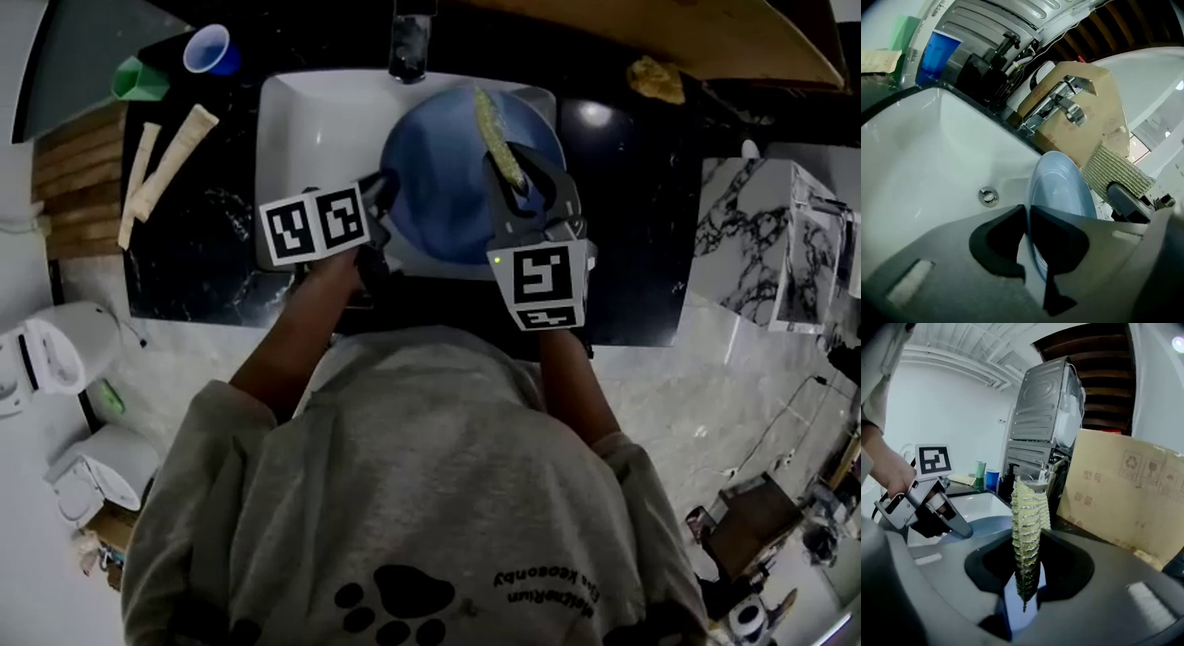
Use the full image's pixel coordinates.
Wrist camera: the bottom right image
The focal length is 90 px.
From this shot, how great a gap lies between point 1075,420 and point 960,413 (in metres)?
2.105

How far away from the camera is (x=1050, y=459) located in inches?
24.29

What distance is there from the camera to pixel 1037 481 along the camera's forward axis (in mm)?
273

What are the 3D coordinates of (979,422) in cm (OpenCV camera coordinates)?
(-99.0, -135.2, 181.3)

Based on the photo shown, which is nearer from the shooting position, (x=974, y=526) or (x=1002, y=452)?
(x=974, y=526)

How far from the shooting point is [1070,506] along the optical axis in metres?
0.294

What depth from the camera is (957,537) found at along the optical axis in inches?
6.07

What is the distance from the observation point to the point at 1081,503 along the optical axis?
0.863 feet

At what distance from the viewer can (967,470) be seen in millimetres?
2042

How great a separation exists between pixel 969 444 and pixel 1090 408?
2469 millimetres

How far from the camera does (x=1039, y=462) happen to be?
66.5 centimetres

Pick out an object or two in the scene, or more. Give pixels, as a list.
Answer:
- long yellow-green woven scrubber (1027, 531)

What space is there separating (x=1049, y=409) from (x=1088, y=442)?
0.537m

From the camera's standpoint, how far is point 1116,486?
18.1 centimetres

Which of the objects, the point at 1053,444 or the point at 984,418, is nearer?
the point at 1053,444

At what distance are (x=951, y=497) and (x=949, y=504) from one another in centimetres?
22.5

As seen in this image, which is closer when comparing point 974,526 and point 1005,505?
point 974,526

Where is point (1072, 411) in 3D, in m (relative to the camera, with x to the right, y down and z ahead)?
(0.385, -0.583, 0.567)
